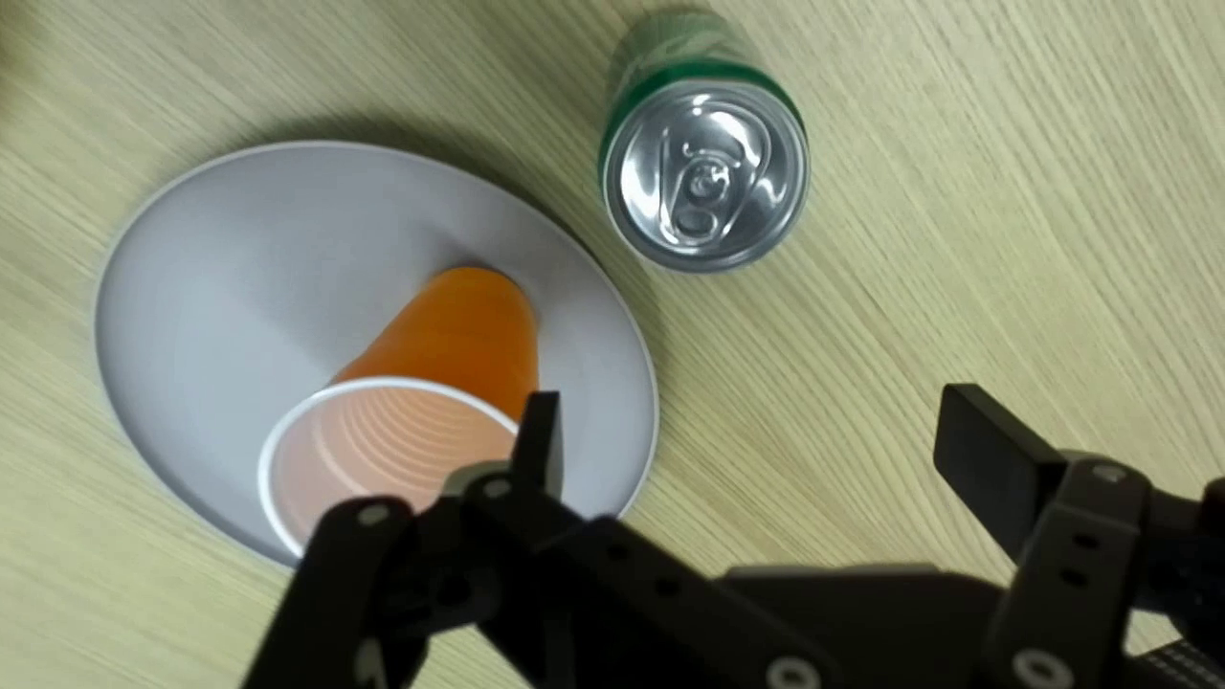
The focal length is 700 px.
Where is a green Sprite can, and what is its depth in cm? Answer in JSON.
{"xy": [703, 149], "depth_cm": 17.7}
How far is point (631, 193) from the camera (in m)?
0.183
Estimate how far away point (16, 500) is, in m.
0.395
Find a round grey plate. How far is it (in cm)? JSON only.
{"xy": [287, 245], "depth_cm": 30.5}
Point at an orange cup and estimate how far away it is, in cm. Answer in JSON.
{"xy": [414, 412], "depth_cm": 28.7}
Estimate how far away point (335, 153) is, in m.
0.276
